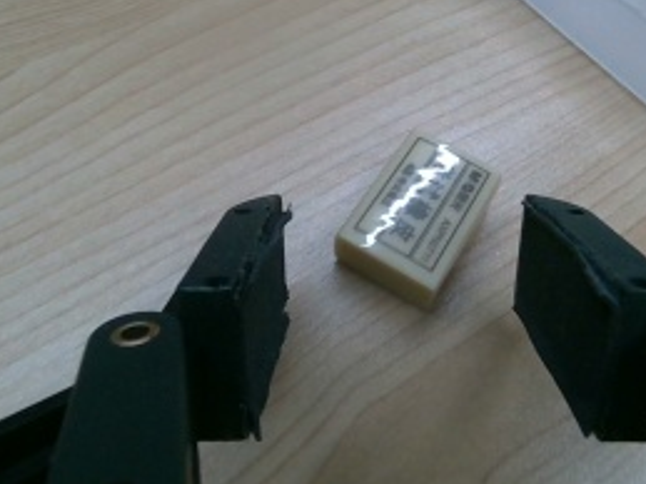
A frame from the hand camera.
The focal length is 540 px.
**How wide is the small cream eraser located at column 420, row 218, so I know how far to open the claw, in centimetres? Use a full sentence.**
The small cream eraser located at column 420, row 218 is roughly 2.3 cm across.

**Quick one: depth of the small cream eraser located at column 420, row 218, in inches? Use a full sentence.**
The distance from the camera to the small cream eraser located at column 420, row 218 is 4.3 in.

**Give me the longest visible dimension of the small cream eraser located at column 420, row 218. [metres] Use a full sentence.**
From one end to the other, the small cream eraser located at column 420, row 218 is roughly 0.033 m.

